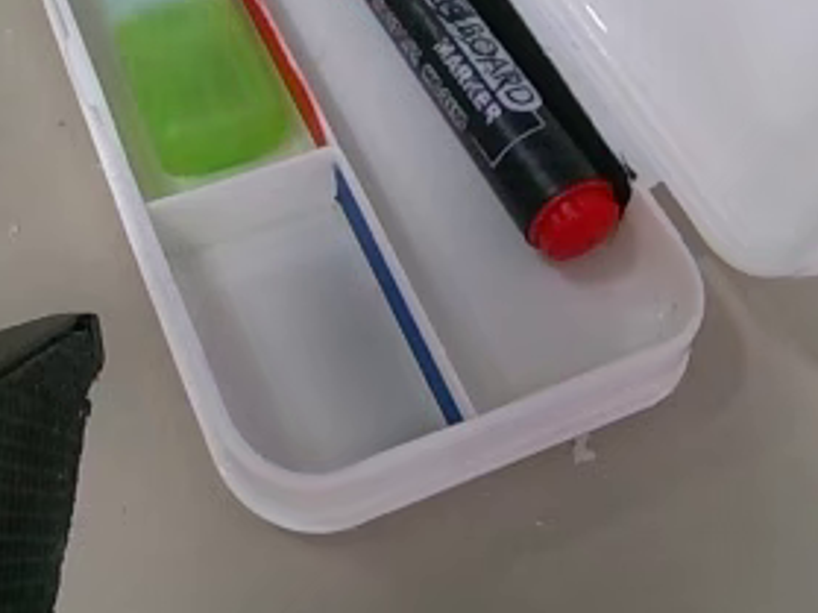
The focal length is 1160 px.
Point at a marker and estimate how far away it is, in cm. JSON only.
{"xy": [540, 171], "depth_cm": 20.2}
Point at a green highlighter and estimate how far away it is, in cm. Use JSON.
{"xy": [194, 65], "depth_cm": 22.1}
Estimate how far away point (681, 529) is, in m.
0.183
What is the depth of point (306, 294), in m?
0.208
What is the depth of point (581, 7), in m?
0.225
